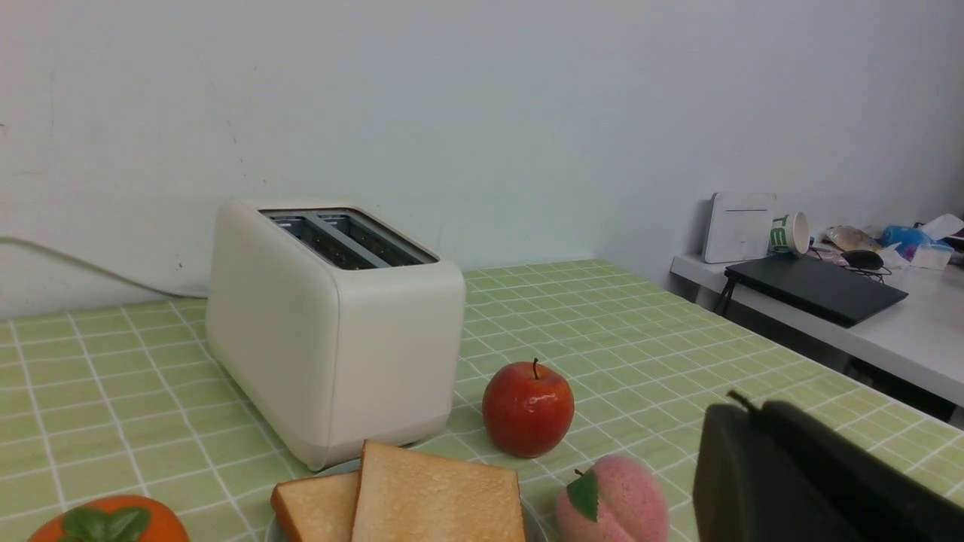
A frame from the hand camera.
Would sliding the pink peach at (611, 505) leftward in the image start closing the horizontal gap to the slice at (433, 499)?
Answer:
Yes.
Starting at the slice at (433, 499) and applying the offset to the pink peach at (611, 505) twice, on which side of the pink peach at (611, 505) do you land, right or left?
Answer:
Right.
